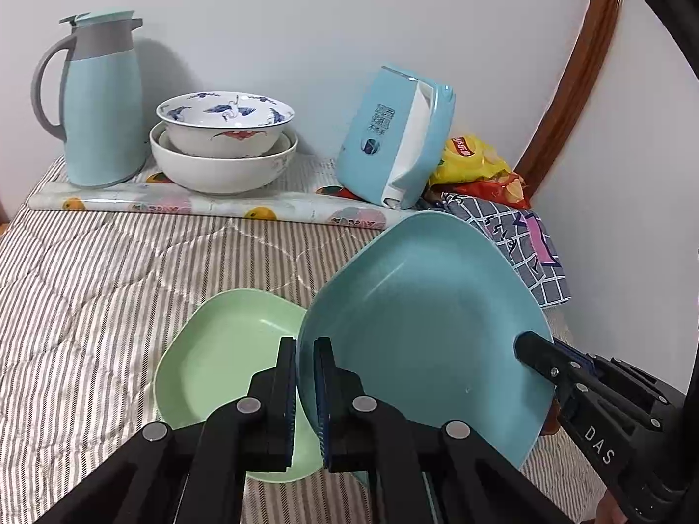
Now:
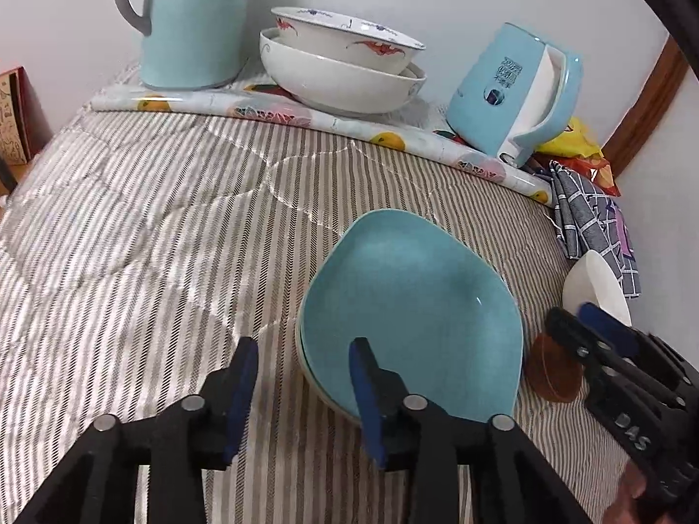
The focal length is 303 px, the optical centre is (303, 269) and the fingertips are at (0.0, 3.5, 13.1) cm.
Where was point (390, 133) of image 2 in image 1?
[260, 207]
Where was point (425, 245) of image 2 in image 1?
[260, 313]
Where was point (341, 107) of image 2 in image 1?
[219, 191]
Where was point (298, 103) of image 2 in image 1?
[186, 190]
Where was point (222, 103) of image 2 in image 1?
[123, 201]
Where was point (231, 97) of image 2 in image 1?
[131, 194]
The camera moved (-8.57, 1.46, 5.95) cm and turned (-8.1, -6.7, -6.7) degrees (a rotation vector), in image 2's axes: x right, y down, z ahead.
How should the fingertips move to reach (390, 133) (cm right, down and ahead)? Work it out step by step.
In image 1: (260, 207)
Lens distortion: too large to triangulate
Estimated depth ≈ 27.5 cm
Right of the camera ≈ 8.8 cm
Down from the camera ≈ -13.8 cm
From the fingertips = (right, down, depth) - fingertips = (8.8, -13.8, 27.5) - (0.0, 3.5, 13.1) = (8.8, -17.3, 14.4) cm
Is that point where the fingertips would close? no
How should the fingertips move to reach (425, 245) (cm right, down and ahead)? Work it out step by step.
In image 1: (260, 313)
Lens distortion: small
Without the rotation = (260, 313) rotated by (8.1, 6.7, 6.7) degrees = (294, 267)
Disparity in x = 294 - 425 = -131 px
Pixels from centre = 294 - 303 = -9 px
Depth = (focal length · move right - pixels from centre · move ahead) / disparity = (303 · (-8.57) - (-9) · 5.95) / (-131) = (-2596.71 - (-53.55)) / (-131) = -2543.16 / (-131) = 19.4 cm
Right of the camera ≈ 8.4 cm
Down from the camera ≈ -1.6 cm
From the fingertips = (right, down, depth) - fingertips = (8.4, -1.6, 19.4) - (0.0, 3.5, 13.1) = (8.4, -5.1, 6.3) cm
Is that point where the fingertips would close? no
